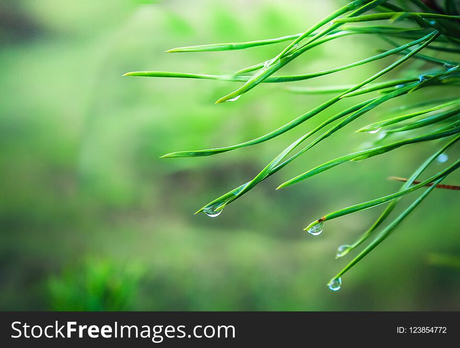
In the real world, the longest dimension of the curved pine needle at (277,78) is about 50 mm.
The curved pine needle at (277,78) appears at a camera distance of 72 mm.
